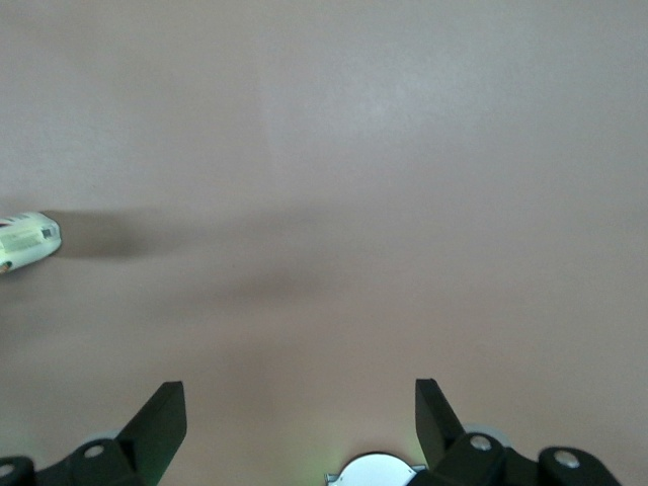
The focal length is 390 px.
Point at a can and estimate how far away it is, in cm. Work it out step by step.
Position in the image: (28, 240)
Opposite edges: (21, 214), (33, 262)
Apparent span = sqrt((33 - 21)^2 + (262 - 214)^2) = 49 px
True span: about 7.3 cm
Depth = focal length * true span / apparent span = 390 * 7.3 / 49 = 58.1 cm
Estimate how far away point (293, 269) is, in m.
0.63
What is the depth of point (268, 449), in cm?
71.8
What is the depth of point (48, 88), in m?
0.57
